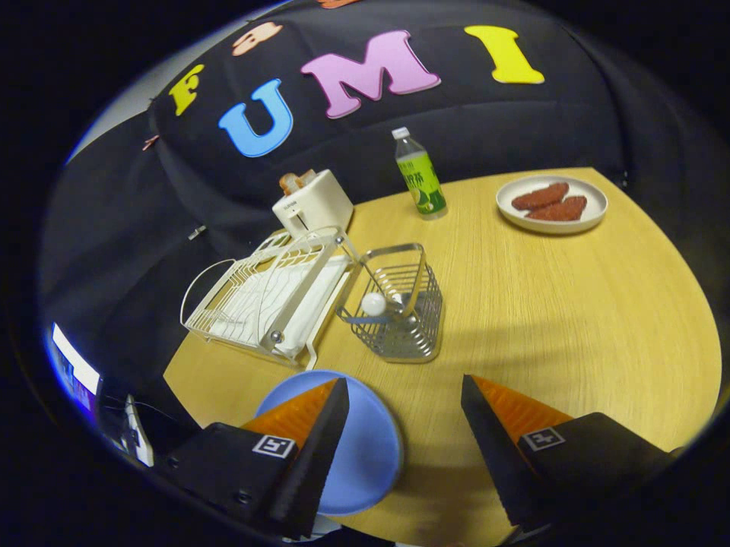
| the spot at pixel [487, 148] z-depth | 22 inches. |
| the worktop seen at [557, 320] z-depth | 8 inches. |
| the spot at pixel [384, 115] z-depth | 22 inches. |
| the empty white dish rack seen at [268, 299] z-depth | 20 inches. |
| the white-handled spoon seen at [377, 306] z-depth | 9 inches. |
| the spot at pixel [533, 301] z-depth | 9 inches. |
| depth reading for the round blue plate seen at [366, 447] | 7 inches. |
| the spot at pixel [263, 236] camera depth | 42 inches. |
